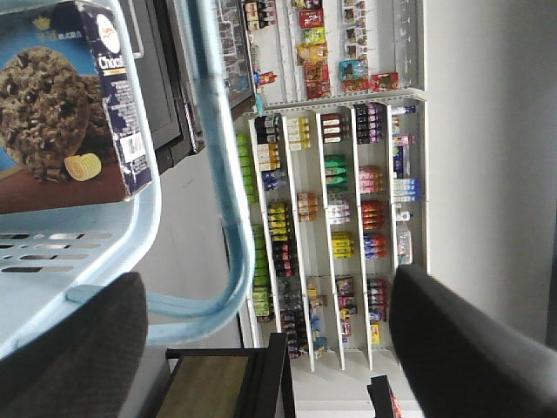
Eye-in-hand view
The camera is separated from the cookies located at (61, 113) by 267 mm.
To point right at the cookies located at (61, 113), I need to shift 125 mm left and 18 mm up.
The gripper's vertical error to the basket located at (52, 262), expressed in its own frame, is 63 mm down.
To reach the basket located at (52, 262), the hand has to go left.
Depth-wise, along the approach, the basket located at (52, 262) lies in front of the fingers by 126 mm.
